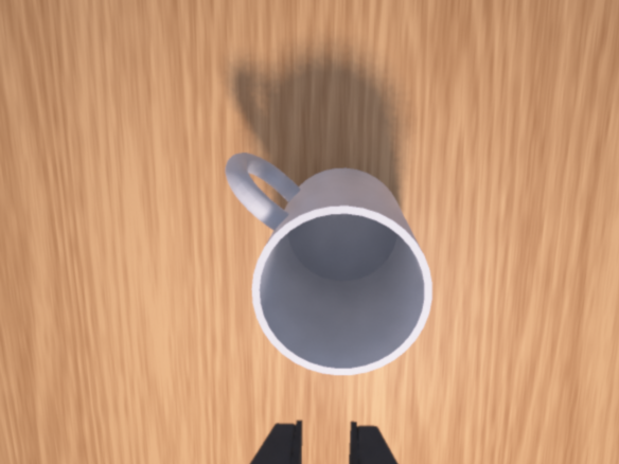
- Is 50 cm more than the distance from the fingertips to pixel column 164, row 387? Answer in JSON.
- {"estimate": true}
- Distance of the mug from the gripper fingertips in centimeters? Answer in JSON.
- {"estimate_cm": 21.6}
